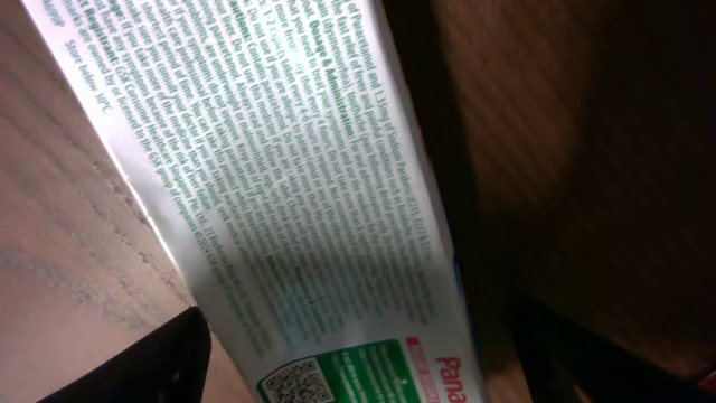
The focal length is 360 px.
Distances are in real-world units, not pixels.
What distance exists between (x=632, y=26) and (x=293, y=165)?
2.83 inches

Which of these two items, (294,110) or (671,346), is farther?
(671,346)

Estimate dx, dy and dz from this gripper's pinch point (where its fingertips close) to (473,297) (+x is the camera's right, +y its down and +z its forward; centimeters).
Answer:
(3.1, -0.9, 0.0)

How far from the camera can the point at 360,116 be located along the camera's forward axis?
65 millimetres

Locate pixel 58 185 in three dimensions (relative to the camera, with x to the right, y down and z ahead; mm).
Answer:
(-76, -4, 92)

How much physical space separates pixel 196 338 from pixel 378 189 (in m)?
0.057

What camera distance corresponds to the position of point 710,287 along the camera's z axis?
0.292 ft

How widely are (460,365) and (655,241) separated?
5.5 centimetres

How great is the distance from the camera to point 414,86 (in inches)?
3.06

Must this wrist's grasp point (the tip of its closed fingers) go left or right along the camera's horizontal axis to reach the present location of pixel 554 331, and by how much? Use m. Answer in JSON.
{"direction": "right", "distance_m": 0.041}

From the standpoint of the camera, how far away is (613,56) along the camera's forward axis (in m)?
0.073

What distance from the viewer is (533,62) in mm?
74

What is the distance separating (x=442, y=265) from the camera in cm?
7.5

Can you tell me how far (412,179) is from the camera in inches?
2.70

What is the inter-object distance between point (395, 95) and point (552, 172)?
4.4cm

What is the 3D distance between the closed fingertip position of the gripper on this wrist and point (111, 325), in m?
0.073

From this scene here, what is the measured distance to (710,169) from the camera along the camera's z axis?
7.9 centimetres

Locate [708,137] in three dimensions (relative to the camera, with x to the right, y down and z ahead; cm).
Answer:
(7.6, -1.3, 7.7)

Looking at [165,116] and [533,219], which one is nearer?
[165,116]

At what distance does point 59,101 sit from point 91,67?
31 millimetres

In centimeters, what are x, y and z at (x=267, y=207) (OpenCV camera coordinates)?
(-1.7, 0.2, 7.1)

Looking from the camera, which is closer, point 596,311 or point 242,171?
point 242,171

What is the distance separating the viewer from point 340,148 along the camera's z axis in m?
0.067
